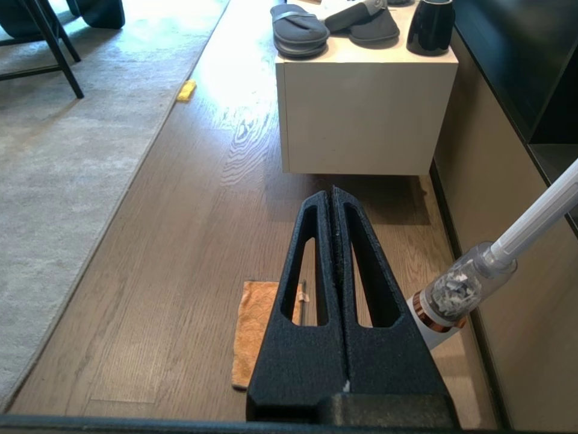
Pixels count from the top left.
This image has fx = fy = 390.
What's the 3D distance the cloth at (254, 328) to the surface at (458, 274)? A rough figure will do.
44 centimetres

Estimate how far from the lens the surface at (506, 69) is. A rough figure will do.
70 centimetres

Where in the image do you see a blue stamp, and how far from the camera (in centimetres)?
not in this picture

